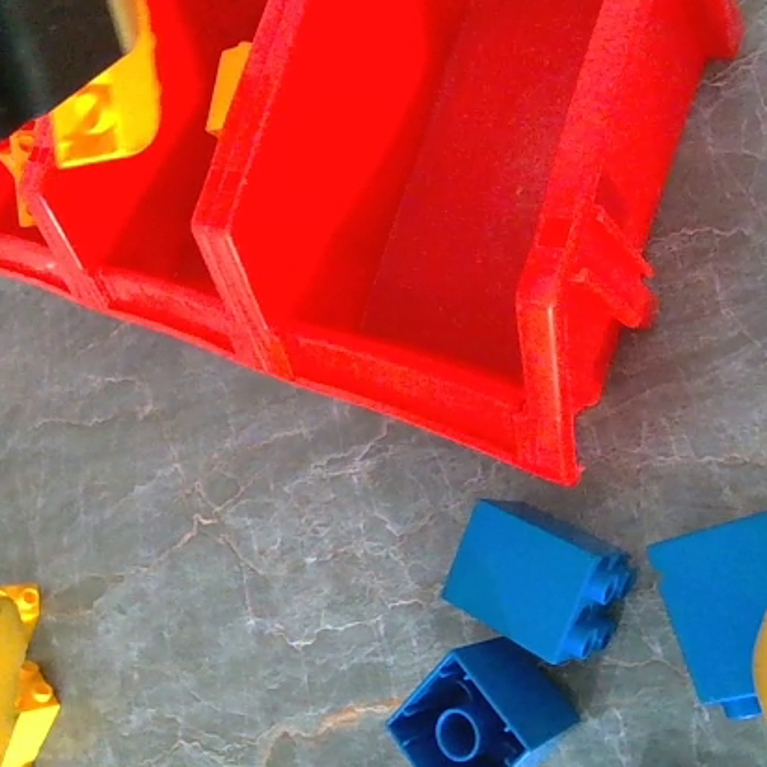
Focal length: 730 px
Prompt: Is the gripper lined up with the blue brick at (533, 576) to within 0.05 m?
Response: No.

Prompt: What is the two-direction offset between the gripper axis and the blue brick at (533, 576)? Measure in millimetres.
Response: Right: 39 mm; down: 68 mm.

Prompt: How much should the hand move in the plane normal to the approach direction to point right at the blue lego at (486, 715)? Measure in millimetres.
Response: Right: 26 mm; down: 100 mm.

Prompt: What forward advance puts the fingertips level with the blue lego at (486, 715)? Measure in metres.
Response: ~0.066 m.

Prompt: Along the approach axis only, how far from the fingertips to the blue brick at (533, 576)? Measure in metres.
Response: ~0.085 m.

